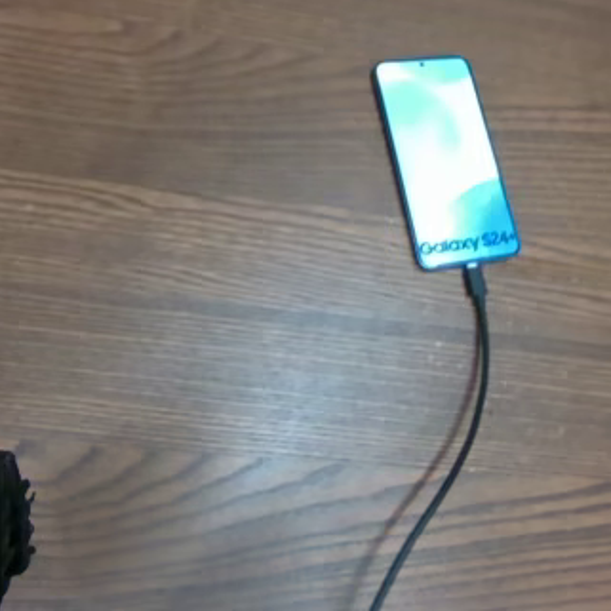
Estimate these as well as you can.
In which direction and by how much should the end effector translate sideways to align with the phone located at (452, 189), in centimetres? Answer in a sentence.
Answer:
Measured left/right from the fingertips, the phone located at (452, 189) sits 8.7 cm right.
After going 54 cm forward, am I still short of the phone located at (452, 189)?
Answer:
no
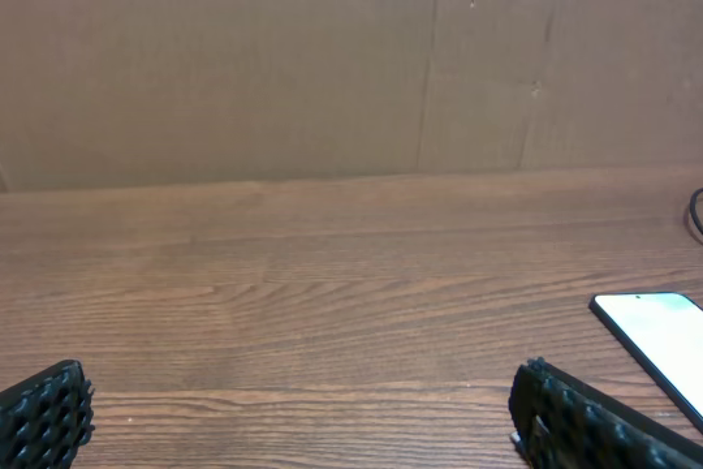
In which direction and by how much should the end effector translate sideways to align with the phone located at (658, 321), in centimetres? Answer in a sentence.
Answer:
Measured left/right from the fingertips, the phone located at (658, 321) sits 28.1 cm right.
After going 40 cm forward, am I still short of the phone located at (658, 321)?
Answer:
no
